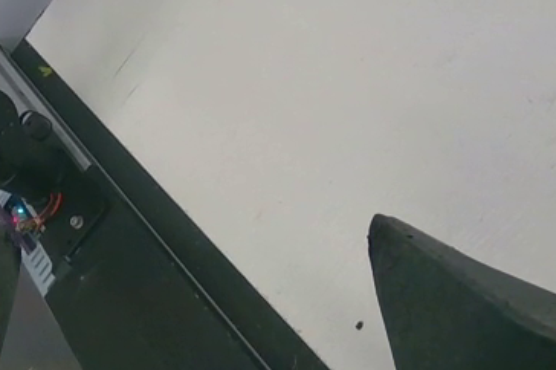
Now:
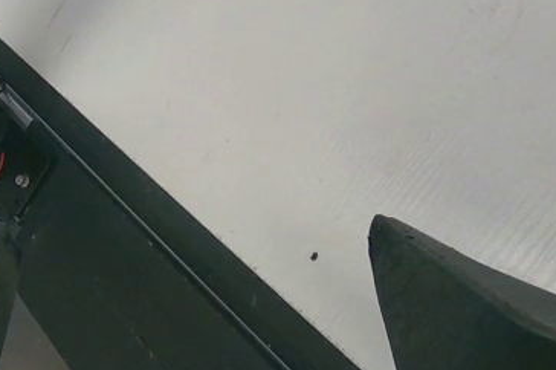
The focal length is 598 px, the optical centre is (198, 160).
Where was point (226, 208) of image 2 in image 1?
[274, 269]
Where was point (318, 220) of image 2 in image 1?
[365, 290]
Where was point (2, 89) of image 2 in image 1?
[63, 131]
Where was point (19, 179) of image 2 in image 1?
[73, 220]
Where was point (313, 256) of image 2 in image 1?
[359, 325]
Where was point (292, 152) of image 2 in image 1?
[343, 220]
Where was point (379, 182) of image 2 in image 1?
hidden
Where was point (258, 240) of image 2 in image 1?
[304, 304]
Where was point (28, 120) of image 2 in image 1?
[86, 163]
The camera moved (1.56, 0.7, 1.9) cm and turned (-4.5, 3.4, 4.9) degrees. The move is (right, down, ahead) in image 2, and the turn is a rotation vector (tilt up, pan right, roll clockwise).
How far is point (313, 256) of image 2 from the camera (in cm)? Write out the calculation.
In image 1: (359, 325)
Lens distortion: small
With the camera's turn undone = (359, 325) rotated by (4.5, -3.4, -4.9) degrees = (330, 261)
Parallax in x = 330 - 313 = 17 px
Pixels from centre = 330 - 198 = 132 px
Depth = (focal length × move right - pixels from centre × move ahead) / parallax = (598 × 1.56 - 132 × 1.9) / 17 = (932.88 - 250.8) / 17 = 682.08 / 17 = 40.1 cm
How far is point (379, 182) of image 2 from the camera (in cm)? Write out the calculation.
In image 1: hidden, so can't triangulate
Depth ≈ 38.7 cm
